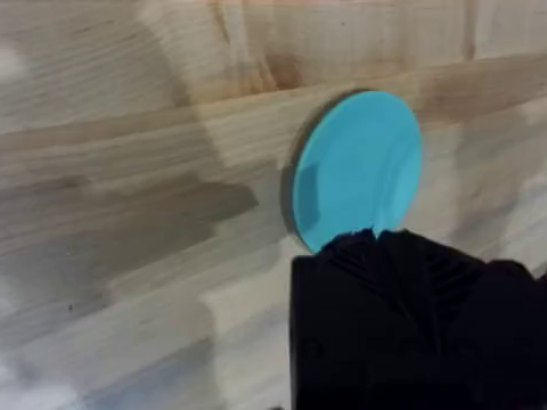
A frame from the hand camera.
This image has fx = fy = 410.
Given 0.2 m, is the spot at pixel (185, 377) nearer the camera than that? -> No
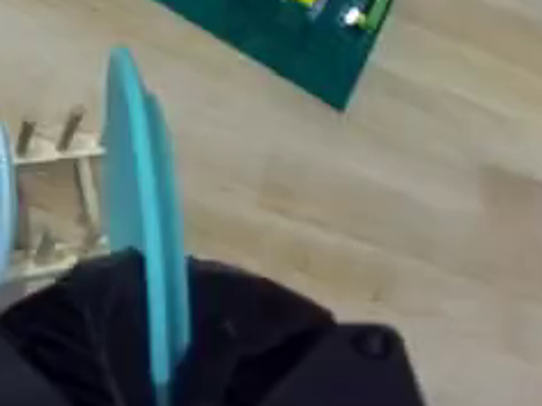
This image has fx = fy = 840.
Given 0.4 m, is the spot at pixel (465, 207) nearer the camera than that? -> No
